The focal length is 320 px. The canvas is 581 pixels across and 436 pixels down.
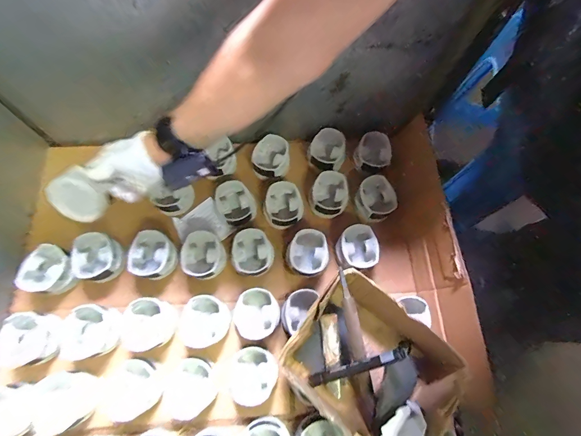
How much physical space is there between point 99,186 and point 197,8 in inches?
11.19

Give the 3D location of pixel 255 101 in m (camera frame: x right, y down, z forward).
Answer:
(-0.039, -0.129, 0.356)

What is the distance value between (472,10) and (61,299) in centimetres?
76.9

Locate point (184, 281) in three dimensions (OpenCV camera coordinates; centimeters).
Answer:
(-18.7, 11.1, 56.4)

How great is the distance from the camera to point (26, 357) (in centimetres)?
49.1

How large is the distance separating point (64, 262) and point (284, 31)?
0.503 meters

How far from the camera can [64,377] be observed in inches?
19.54

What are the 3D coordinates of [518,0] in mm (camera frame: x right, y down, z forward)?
(261, -249, 367)

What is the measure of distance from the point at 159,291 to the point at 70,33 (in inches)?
17.48

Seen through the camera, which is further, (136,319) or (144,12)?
(136,319)

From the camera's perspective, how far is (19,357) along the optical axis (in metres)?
0.489

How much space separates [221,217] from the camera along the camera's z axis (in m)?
0.606

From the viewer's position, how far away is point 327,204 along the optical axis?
62.0 cm

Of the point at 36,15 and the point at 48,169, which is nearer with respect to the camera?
the point at 36,15

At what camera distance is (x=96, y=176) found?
472 mm

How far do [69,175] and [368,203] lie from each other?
1.577 feet

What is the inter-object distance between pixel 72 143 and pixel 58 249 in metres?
0.225

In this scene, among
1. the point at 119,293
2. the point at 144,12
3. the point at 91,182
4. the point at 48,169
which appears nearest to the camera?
the point at 144,12

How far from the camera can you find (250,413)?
0.503 meters

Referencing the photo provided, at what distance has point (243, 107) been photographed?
0.363m

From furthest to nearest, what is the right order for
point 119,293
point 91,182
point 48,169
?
point 48,169, point 119,293, point 91,182

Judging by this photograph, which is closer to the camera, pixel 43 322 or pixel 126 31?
pixel 126 31

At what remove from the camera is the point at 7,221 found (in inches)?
21.08
